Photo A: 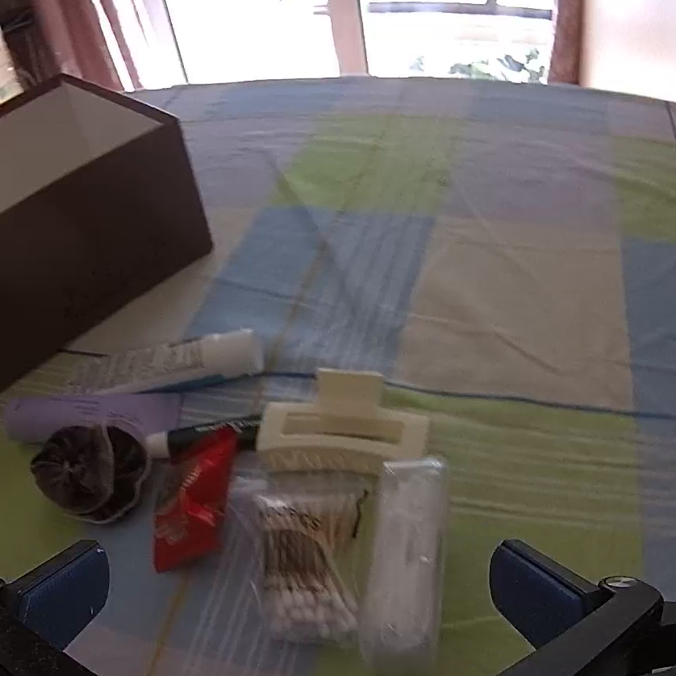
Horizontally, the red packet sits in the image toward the left.
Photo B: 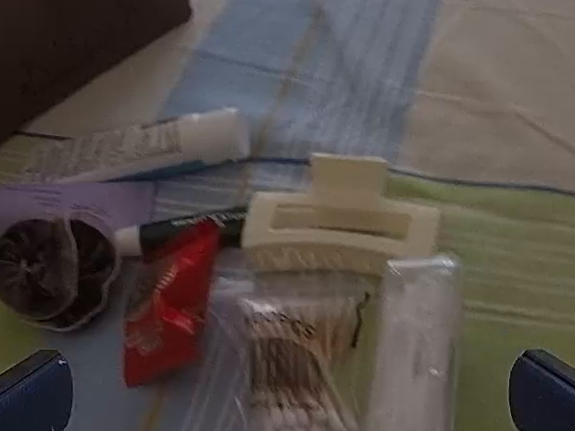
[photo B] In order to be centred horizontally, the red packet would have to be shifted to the right.
